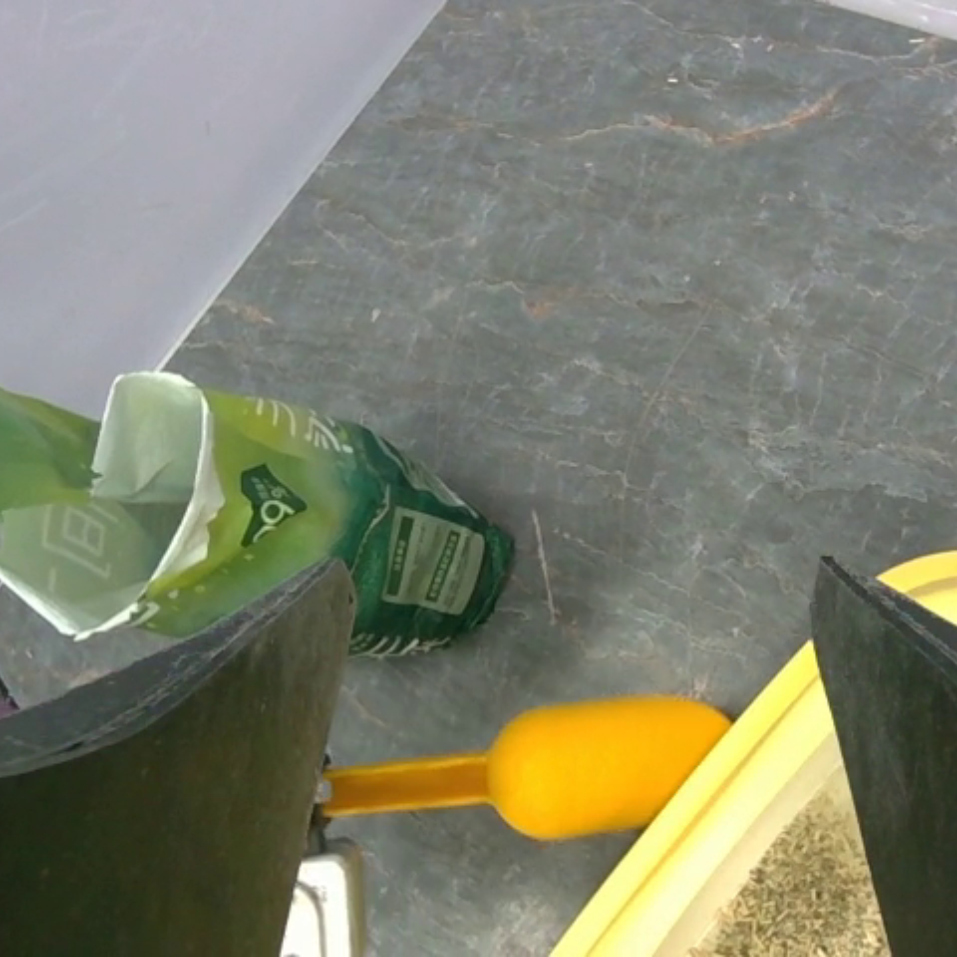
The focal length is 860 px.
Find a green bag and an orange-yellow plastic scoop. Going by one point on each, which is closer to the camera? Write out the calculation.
Green bag: pixel (168, 503), depth ≈ 30.4 cm
Orange-yellow plastic scoop: pixel (585, 766), depth ≈ 36.7 cm
Depths: 30.4 < 36.7
Answer: green bag
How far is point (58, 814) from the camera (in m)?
0.068
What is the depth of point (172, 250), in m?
0.696
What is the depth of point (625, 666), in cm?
45.2
